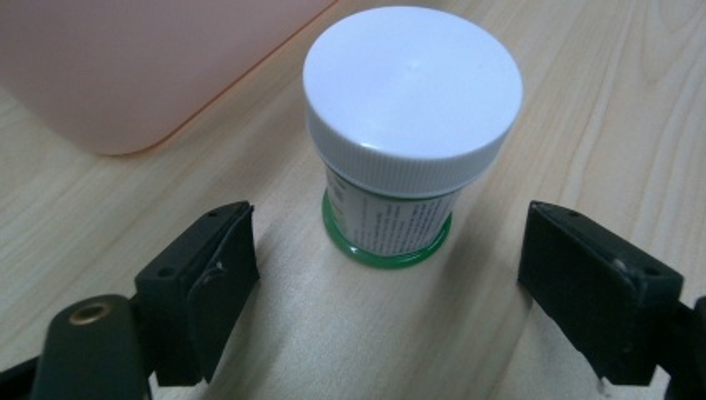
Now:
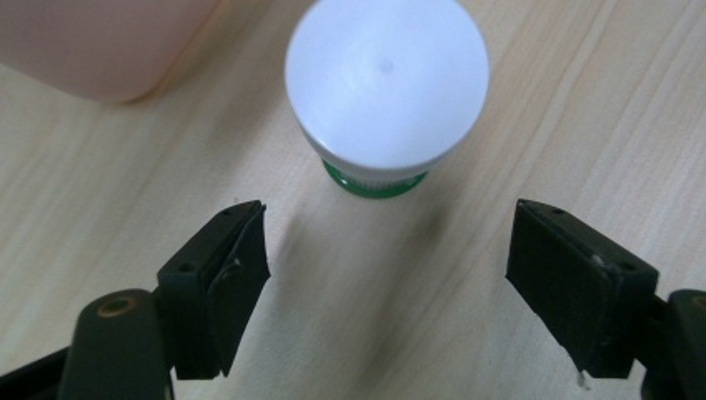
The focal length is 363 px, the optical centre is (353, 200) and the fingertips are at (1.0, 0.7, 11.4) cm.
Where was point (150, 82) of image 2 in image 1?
[152, 138]
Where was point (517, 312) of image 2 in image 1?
out of view
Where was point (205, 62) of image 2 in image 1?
[213, 128]
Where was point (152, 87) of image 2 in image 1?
[152, 144]
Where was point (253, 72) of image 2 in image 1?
[260, 139]
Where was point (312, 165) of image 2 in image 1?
[312, 230]
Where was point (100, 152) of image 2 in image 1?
[74, 204]
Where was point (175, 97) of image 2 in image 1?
[173, 157]
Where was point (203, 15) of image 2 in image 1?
[220, 88]
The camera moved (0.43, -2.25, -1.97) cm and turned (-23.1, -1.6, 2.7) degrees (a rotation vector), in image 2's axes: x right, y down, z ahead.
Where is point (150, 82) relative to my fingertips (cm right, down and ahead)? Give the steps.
Match in image 1: (152, 138)
Lens distortion: small
Without the rotation = (152, 138) rotated by (23.1, 1.6, -2.7) degrees = (127, -19)
Parallax in y = -19 - 82 = -101 px
Pixels from centre = -19 - 200 = -219 px
Depth = (focal length * move down - pixels from centre * move ahead) / parallax = (363 * (-2.25) - (-219) * (-1.97)) / (-101) = (-816.75 - 431.43) / (-101) = -1248.18 / (-101) = 12.4 cm
Right of the camera = (x - centre x) * depth / focal length = (150 - 353) * 12.4 / 363 = -6.9 cm
Down from the camera = (y - centre y) * depth / focal length = (82 - 200) * 12.4 / 363 = -4.0 cm
From the fingertips = (right, down, depth) - fingertips = (-6.9, -4.0, 12.4) - (1.0, 0.7, 11.4) = (-7.9, -4.7, 1.0) cm
Between the fingers? no
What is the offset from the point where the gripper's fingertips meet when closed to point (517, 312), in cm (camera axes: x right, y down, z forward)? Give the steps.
Match in image 1: out of view, so can't triangulate
Estimated depth ≈ 11.9 cm
Right of the camera = (x - centre x) * depth / focal length = (517 - 353) * 11.9 / 363 = 5.4 cm
Down from the camera = (y - centre y) * depth / focal length = (312 - 200) * 11.9 / 363 = 3.7 cm
From the fingertips = (right, down, depth) - fingertips = (5.4, 3.7, 11.9) - (1.0, 0.7, 11.4) = (4.4, 3.0, 0.5) cm
Between the fingers? no
